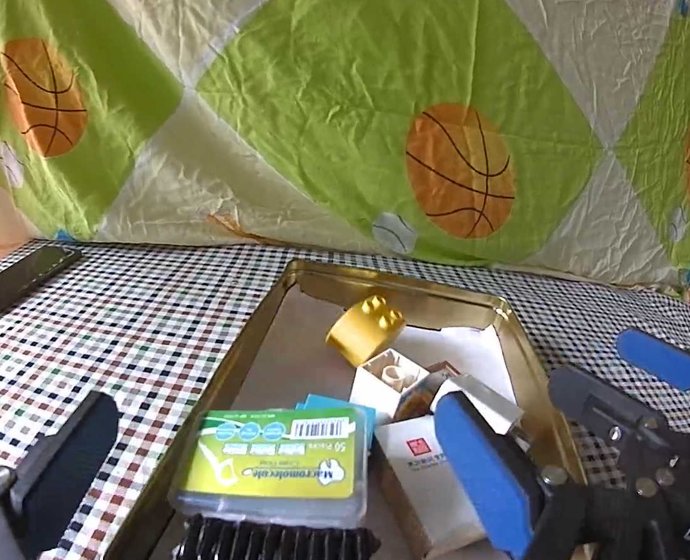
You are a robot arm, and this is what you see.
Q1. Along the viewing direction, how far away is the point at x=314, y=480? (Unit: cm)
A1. 12.6 centimetres

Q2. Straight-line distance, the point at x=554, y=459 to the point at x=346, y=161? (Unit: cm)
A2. 35.0 centimetres

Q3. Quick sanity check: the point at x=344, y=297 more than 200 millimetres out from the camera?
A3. Yep

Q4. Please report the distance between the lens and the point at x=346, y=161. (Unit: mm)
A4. 412 millimetres

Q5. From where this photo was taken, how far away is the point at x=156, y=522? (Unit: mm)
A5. 119 millimetres

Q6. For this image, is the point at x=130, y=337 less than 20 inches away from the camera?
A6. Yep

